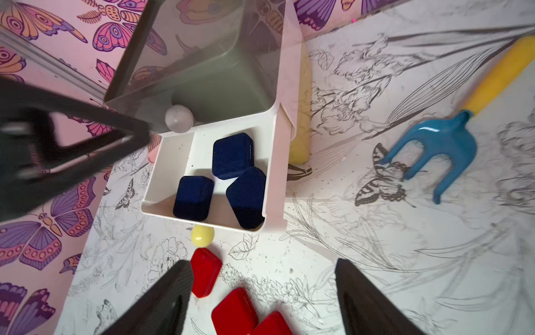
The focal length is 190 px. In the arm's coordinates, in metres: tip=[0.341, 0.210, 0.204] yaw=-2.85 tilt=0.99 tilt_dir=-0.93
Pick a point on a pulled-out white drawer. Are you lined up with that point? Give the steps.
Pulled-out white drawer: at (276, 174)
Going straight down, the gripper lands at: (330, 264)
Gap right in the picture: about -0.026 m
Gap up in the picture: about 0.083 m
Picture right, in the arm's axes = (cos(yaw), sin(yaw)) = (cos(-2.85), sin(-2.85)) = (-0.958, -0.287)
Picture up, in the arm's axes = (-sin(yaw), cos(yaw)) = (0.287, -0.958)
Move = gap right * picture right + gap up * picture up = -0.026 * (-0.958, -0.287) + 0.083 * (0.287, -0.958) = (0.049, -0.072) m
New position = tip + move = (0.341, 0.210) + (0.049, -0.072) = (0.390, 0.138) m
Length of the move = sqrt(0.049^2 + (-0.072)^2) = 0.087 m
Lined up (within 0.02 m)? 0.087 >= 0.02, so no
